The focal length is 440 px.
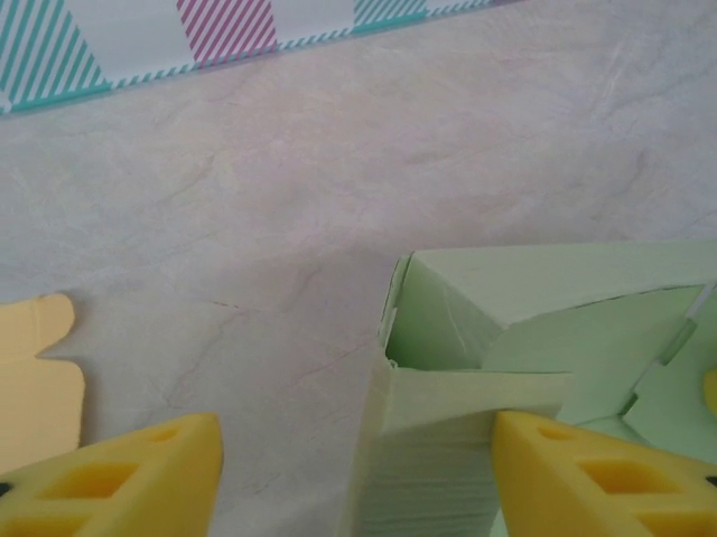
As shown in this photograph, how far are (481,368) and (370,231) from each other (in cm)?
23.2

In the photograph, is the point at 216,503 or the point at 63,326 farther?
the point at 63,326

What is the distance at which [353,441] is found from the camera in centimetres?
23.6

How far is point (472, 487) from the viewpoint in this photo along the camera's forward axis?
0.10 meters

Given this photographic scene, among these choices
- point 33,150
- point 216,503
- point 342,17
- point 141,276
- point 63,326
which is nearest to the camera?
point 216,503

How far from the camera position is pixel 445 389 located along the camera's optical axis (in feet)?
0.28

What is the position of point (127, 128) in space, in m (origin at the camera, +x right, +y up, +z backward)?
(-0.195, 0.123, -0.379)

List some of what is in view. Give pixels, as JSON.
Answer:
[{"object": "green paper box", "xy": [539, 290]}]

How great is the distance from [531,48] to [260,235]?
0.34m

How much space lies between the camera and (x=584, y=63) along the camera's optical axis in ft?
1.38

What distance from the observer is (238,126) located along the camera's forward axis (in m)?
0.38

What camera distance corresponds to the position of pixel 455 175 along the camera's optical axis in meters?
0.34

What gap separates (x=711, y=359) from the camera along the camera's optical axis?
0.18m

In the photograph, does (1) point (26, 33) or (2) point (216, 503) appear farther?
(1) point (26, 33)

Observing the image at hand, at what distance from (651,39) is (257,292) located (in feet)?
1.53

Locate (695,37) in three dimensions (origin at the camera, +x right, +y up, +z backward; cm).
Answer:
(34.6, 23.5, -44.1)

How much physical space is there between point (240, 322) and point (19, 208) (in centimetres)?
20.7

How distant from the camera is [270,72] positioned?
0.42 meters
